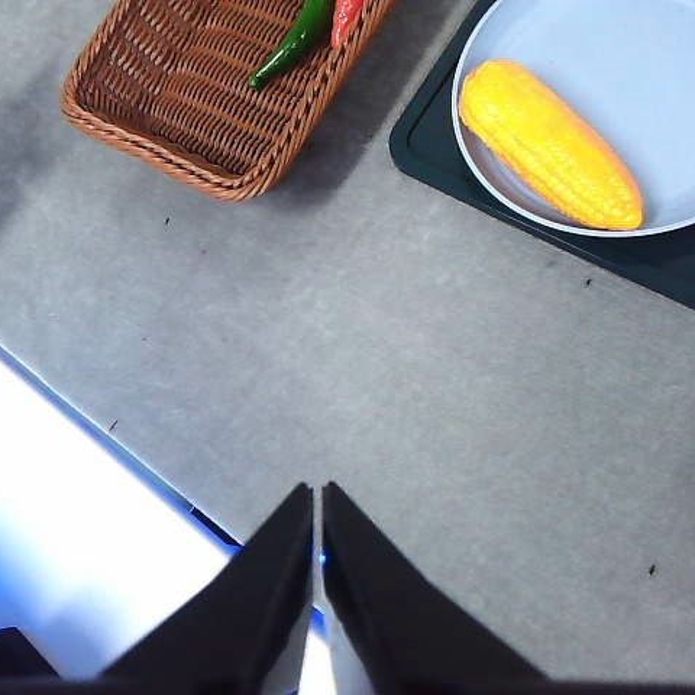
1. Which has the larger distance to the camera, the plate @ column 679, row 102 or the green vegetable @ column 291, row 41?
the green vegetable
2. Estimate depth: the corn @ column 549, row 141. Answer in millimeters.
372 mm
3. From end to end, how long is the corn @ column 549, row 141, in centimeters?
13.5 cm
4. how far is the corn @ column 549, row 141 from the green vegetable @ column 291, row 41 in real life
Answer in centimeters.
20.1 cm
